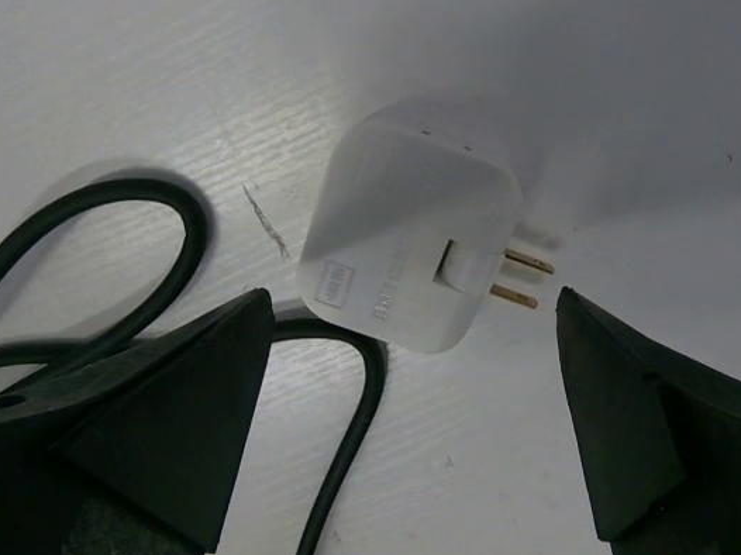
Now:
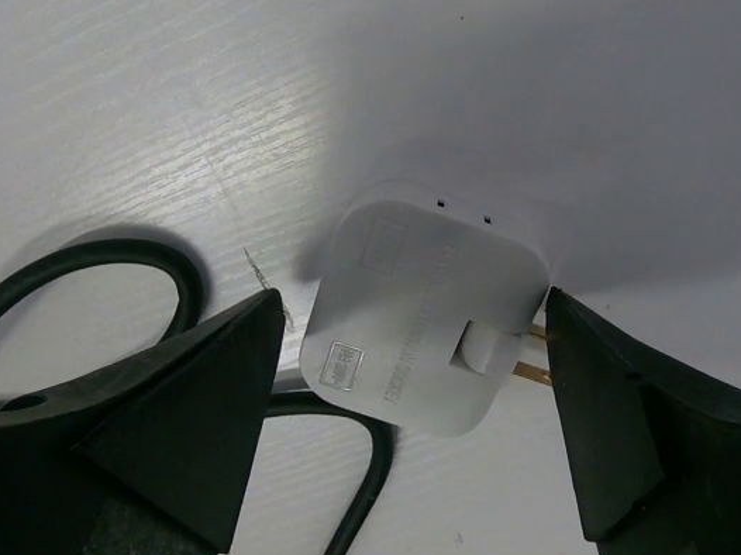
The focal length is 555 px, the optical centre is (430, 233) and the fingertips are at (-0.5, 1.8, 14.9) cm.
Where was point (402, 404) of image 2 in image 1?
[390, 321]
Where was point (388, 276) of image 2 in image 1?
[376, 198]
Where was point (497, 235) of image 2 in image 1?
[476, 160]
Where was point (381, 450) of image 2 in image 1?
[373, 372]
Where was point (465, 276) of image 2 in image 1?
[446, 198]
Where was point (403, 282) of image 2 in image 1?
[390, 203]
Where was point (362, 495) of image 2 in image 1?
[357, 420]
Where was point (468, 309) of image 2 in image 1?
[449, 229]
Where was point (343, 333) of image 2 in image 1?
[335, 253]
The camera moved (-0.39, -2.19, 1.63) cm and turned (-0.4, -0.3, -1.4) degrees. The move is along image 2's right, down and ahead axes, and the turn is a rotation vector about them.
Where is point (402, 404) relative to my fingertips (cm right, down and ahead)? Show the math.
Same point in image 1: (390, 321)
Lens distortion: small
Without the rotation = (390, 321) rotated by (0.4, 0.3, 1.4) degrees = (391, 316)
Disparity in y = 316 - 404 = -88 px
Pixels from centre = 316 - 233 = 83 px
Depth = (focal length * move down - pixels from centre * move ahead) / disparity = (555 * (-2.19) - 83 * 1.63) / (-88) = (-1215.45 - 135.29) / (-88) = -1350.74 / (-88) = 15.3 cm
Right of the camera = (x - centre x) * depth / focal length = (402 - 430) * 15.3 / 555 = -0.8 cm
Down from the camera = (y - centre y) * depth / focal length = (404 - 233) * 15.3 / 555 = 4.7 cm
From the fingertips = (right, down, depth) - fingertips = (-0.8, 4.7, 15.3) - (-0.5, 1.8, 14.9) = (-0.3, 2.9, 0.4) cm
Between the fingers? no
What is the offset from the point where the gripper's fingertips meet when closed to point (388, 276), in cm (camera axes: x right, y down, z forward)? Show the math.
Same point in image 1: (376, 198)
Lens distortion: small
Without the rotation = (376, 198) rotated by (0.4, 0.3, 1.4) degrees = (380, 193)
Disparity in y = 193 - 276 = -83 px
Pixels from centre = 193 - 233 = -40 px
Depth = (focal length * move down - pixels from centre * move ahead) / disparity = (555 * (-2.19) - (-40) * 1.63) / (-83) = (-1215.45 - (-65.2)) / (-83) = -1150.25 / (-83) = 13.9 cm
Right of the camera = (x - centre x) * depth / focal length = (388 - 430) * 13.9 / 555 = -1.1 cm
Down from the camera = (y - centre y) * depth / focal length = (276 - 233) * 13.9 / 555 = 1.1 cm
From the fingertips = (right, down, depth) - fingertips = (-1.1, 1.1, 13.9) - (-0.5, 1.8, 14.9) = (-0.6, -0.7, -1.0) cm
Between the fingers? maybe
